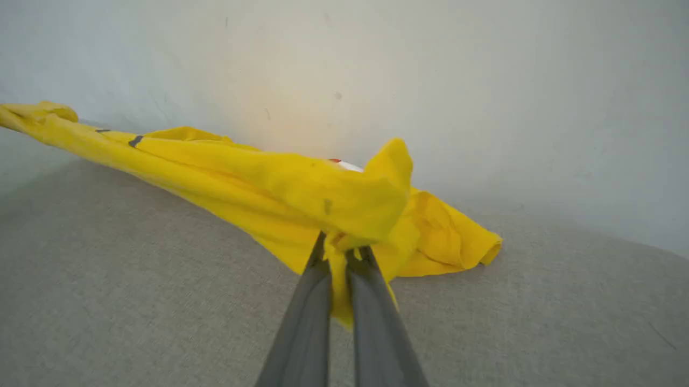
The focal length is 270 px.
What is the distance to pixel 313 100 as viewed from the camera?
371 mm

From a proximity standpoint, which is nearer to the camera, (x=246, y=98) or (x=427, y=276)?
(x=427, y=276)

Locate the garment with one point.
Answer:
(241, 183)

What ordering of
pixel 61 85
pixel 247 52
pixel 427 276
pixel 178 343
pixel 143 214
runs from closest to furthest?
1. pixel 178 343
2. pixel 427 276
3. pixel 143 214
4. pixel 247 52
5. pixel 61 85

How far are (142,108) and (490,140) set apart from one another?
0.610 m

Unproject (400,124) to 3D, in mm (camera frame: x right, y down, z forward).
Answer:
(77, -90, 354)

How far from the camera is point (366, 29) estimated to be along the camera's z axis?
11.29 inches

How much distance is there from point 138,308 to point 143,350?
3.3 centimetres

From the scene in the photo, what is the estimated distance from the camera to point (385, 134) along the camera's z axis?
37.1 cm

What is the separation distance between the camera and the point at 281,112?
0.405 m

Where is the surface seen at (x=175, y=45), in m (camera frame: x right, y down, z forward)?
(-0.245, -0.216, 0.382)

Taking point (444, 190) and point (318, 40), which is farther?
point (444, 190)

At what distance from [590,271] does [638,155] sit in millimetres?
162

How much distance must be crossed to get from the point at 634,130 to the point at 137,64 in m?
0.693

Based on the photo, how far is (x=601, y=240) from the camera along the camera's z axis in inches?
10.41

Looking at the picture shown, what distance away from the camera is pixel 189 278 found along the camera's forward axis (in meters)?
0.210

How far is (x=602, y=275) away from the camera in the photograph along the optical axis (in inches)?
9.07

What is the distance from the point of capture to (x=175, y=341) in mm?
175
